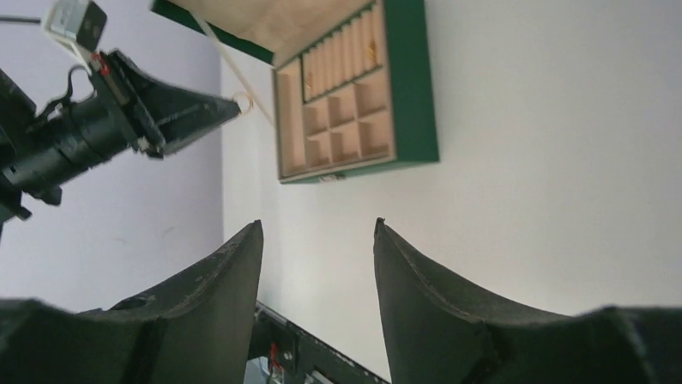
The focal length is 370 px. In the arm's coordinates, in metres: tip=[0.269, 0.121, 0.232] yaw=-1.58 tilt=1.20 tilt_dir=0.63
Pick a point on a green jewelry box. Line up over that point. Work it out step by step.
Green jewelry box: pixel (337, 30)
Where the gripper would land: (568, 200)
Gap right in the image ≈ -0.213 m
Gap up in the image ≈ 0.175 m
Image right, in the arm's axes = (cos(yaw), sin(yaw)) = (cos(-1.58), sin(-1.58)) = (-0.009, -1.000)
Image up, in the arm's axes = (-sin(yaw), cos(yaw)) = (1.000, -0.009)
Move = gap right * image right + gap up * image up = -0.213 * (-0.009, -1.000) + 0.175 * (1.000, -0.009) = (0.177, 0.211) m
Target = tip + move = (0.269, 0.121) + (0.177, 0.211) = (0.446, 0.332) m
Length of the move = sqrt(0.177^2 + 0.211^2) = 0.275 m
Already lined up (within 0.02 m)? 0.275 >= 0.02, so no
